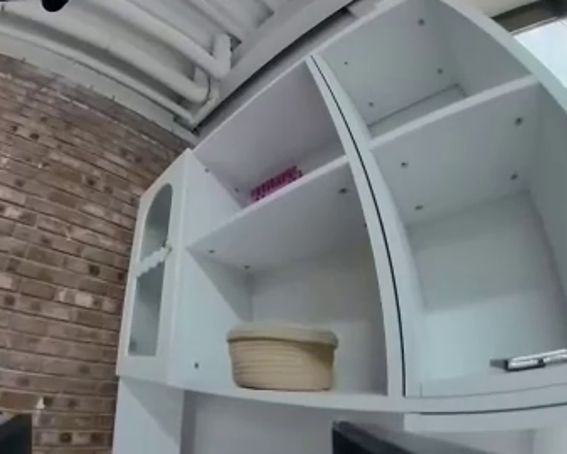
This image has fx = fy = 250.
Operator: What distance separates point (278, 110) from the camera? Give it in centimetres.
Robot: Point (278, 110) sits about 65.0 centimetres away.
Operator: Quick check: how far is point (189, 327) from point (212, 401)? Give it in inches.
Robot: Around 16.6 inches, point to point.
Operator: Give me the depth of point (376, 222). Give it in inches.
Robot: 12.8 inches or so.
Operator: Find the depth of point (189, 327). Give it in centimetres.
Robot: 48.1 centimetres from the camera.
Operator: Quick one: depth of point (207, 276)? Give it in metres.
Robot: Somewhere near 0.584 metres.
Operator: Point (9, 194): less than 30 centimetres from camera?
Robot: No
